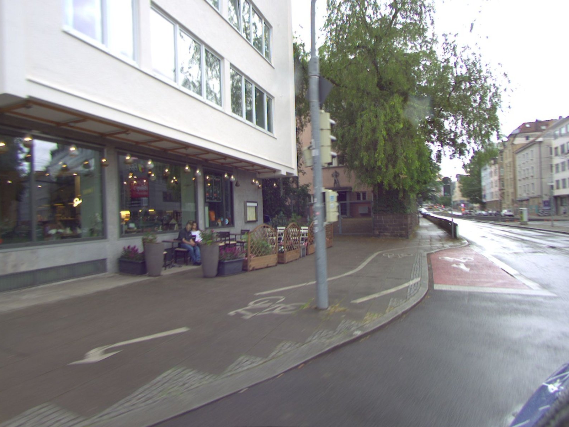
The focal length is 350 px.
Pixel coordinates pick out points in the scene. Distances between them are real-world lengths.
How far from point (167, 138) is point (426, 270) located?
732 centimetres

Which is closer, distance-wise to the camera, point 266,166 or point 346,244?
point 266,166

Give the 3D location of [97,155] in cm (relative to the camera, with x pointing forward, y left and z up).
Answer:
(841, 457, 136)

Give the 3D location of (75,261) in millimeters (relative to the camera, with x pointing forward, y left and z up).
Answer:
(7547, 4563, -1012)

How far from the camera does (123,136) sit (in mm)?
8611

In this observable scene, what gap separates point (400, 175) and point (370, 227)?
815 cm

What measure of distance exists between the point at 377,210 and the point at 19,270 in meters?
17.4

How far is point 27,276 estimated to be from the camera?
6629mm

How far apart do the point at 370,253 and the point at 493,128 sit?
11902mm

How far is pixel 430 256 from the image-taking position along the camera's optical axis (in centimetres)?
1229

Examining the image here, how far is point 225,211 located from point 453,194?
41.2ft

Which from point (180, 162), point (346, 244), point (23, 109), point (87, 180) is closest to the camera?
point (23, 109)

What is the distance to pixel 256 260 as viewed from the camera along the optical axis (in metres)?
9.52

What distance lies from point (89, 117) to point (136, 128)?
4.04 ft

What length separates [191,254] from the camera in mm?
10173

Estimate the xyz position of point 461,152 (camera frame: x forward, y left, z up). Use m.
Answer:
(23.12, -11.35, 3.79)

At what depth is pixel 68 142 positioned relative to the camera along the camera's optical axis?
7.39 metres

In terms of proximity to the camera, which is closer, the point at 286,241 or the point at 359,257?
the point at 286,241

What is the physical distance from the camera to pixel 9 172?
1243cm

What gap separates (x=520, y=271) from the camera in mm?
9071

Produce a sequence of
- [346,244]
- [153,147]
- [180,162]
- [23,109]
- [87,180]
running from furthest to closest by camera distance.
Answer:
[346,244] → [180,162] → [153,147] → [87,180] → [23,109]

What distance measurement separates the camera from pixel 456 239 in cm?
1860

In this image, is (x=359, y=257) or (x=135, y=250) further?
(x=359, y=257)
